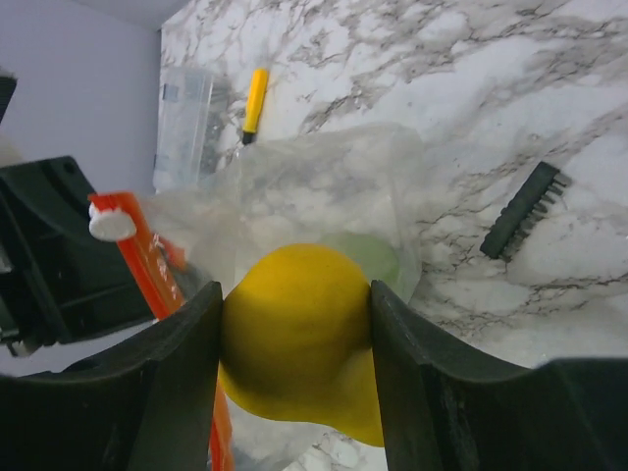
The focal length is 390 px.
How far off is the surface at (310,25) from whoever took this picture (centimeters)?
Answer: 44.6 cm.
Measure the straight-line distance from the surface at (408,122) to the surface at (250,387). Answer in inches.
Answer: 11.6 in.
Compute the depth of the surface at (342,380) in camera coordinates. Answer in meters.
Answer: 0.129 m.
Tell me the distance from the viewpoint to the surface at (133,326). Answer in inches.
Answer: 8.8 in.
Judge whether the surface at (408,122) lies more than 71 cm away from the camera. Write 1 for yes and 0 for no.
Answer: 0
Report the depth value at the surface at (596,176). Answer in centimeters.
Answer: 25.0 cm.
